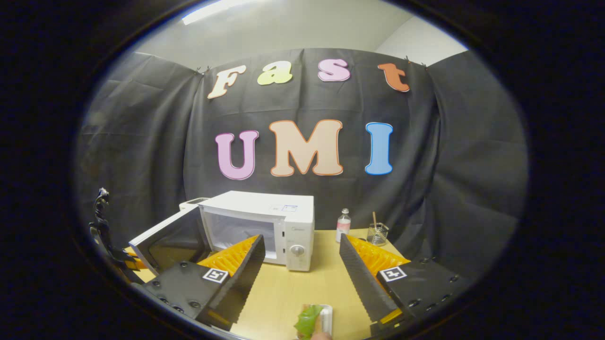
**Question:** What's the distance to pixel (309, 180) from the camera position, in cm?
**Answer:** about 77.3 cm

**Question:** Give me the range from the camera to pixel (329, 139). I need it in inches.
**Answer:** about 29.0 in

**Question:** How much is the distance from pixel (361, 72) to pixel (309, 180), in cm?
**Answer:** about 80.4 cm

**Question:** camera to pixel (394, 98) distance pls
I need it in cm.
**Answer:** about 66.1 cm

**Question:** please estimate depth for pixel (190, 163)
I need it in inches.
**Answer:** about 30.1 in

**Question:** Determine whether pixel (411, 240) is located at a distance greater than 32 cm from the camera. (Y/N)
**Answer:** Y

